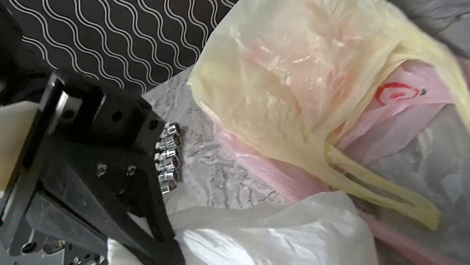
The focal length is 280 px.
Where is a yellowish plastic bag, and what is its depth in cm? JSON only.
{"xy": [301, 53], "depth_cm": 43.3}
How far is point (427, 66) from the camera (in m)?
0.388
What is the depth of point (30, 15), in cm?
55.1
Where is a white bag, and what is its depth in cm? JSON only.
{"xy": [290, 258], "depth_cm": 13.6}
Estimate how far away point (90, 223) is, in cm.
13.6
